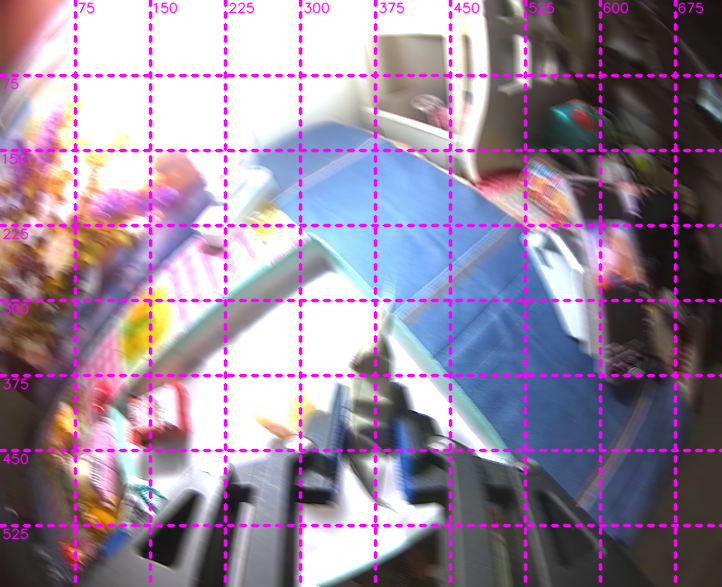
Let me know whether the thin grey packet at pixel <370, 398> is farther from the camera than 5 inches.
No.
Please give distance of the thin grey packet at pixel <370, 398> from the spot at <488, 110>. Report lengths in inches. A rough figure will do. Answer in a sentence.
Going straight from the thin grey packet at pixel <370, 398> to the spot at <488, 110> covers 12 inches.
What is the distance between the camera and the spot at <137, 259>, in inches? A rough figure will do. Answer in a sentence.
Seen from the camera, the spot at <137, 259> lies at a depth of 11 inches.
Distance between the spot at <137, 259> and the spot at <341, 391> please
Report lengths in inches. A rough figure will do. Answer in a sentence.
Measured in 3D, the distance from the spot at <137, 259> to the spot at <341, 391> is 15 inches.
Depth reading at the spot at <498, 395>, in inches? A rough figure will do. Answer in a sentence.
In camera coordinates, the spot at <498, 395> has a depth of 7 inches.
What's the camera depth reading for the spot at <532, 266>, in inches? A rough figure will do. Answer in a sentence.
The camera sees the spot at <532, 266> at a depth of 9 inches.
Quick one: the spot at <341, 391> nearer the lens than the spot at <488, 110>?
Yes.
